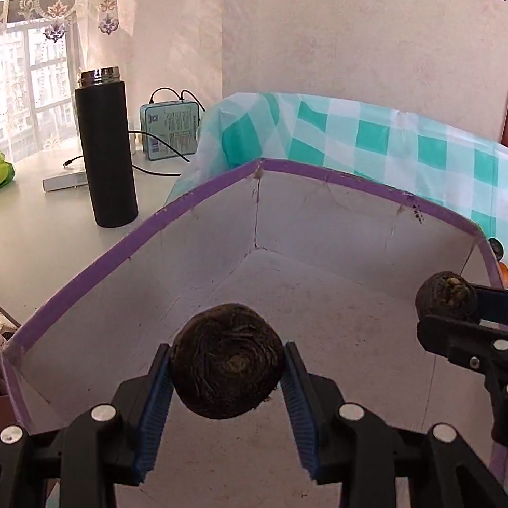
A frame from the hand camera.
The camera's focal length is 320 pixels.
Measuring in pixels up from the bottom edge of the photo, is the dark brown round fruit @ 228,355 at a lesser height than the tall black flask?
Yes.

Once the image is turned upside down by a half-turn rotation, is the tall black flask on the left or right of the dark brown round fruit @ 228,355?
Right.

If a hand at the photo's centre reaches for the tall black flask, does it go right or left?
Left.

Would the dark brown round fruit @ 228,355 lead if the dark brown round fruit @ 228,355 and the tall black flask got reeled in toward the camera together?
Yes.

